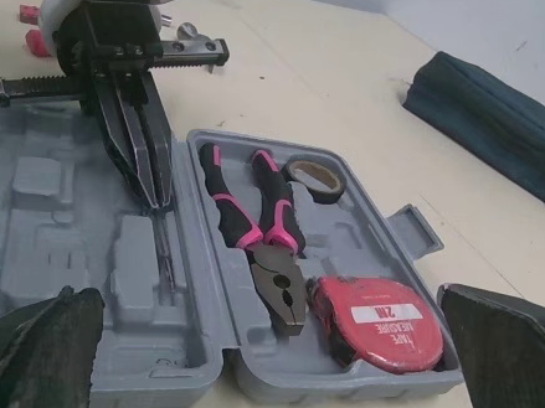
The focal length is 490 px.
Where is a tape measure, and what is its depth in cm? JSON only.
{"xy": [376, 320], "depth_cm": 23.3}
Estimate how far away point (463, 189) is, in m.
0.443
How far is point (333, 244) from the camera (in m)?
0.291
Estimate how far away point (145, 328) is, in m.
0.203
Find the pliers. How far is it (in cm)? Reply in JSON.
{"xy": [271, 242], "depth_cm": 26.6}
